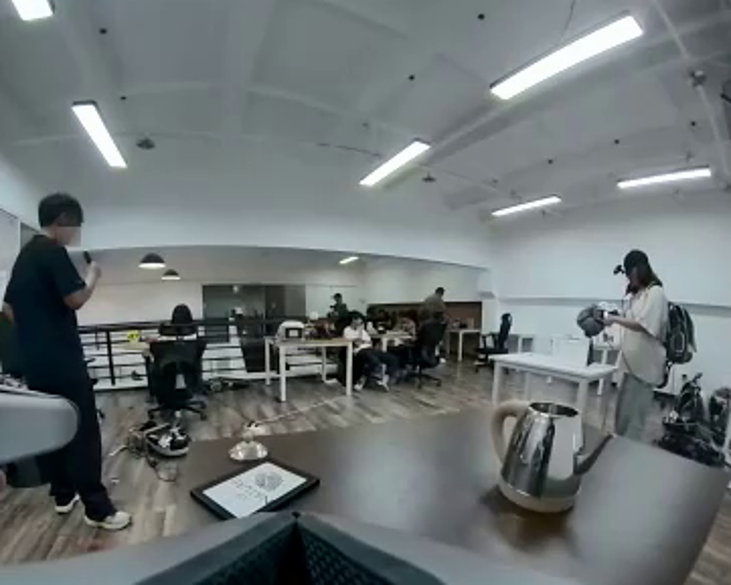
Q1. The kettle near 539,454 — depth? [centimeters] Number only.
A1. 46.4

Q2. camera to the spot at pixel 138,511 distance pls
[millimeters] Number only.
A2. 1102

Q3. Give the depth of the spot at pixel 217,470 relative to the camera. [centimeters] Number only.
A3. 51.3

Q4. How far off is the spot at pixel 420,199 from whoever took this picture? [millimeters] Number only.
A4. 5968

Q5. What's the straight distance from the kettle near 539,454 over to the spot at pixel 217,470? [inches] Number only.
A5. 24.7

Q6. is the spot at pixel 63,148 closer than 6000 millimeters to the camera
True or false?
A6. true

